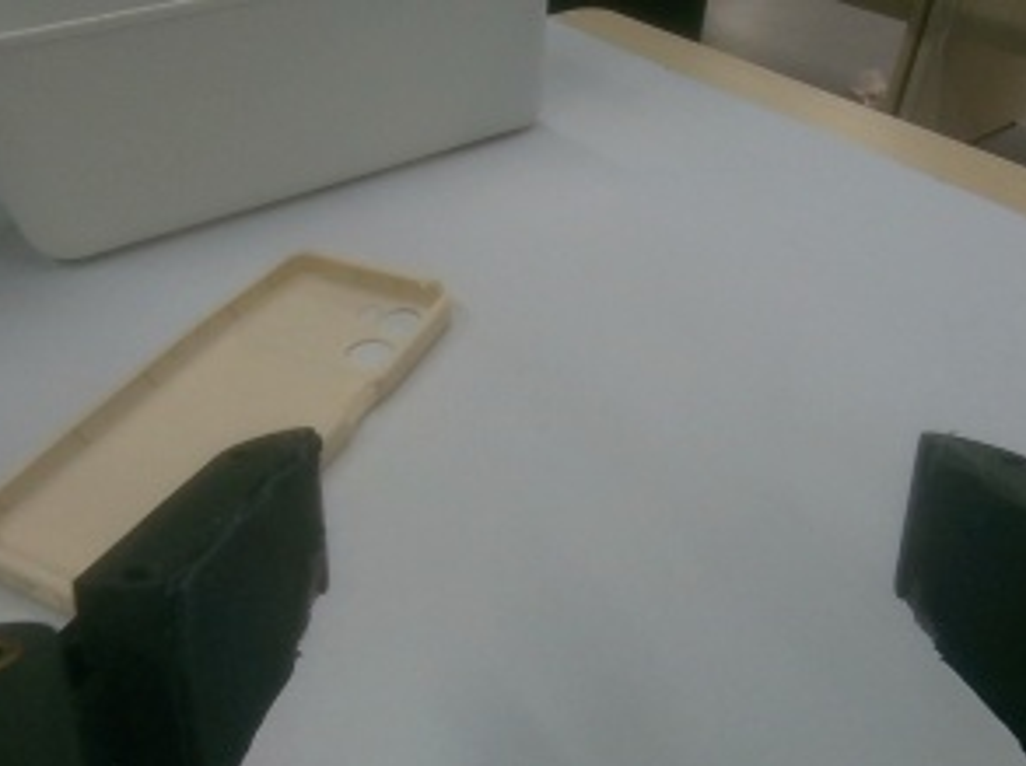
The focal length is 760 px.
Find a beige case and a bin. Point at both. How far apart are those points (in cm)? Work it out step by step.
Beige case: at (204, 421), depth ≈ 26.1 cm
Bin: at (239, 103), depth ≈ 32.6 cm
Difference across the image ≈ 13.8 cm
Depth difference = 32.6 − 26.1 = 6.5 cm
Distance = √(difference across the image² + depth difference²) = √(13.8² + 6.5²) = 15.3 cm
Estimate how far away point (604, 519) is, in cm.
23.0
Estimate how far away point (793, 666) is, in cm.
19.5
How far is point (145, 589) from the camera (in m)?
0.062
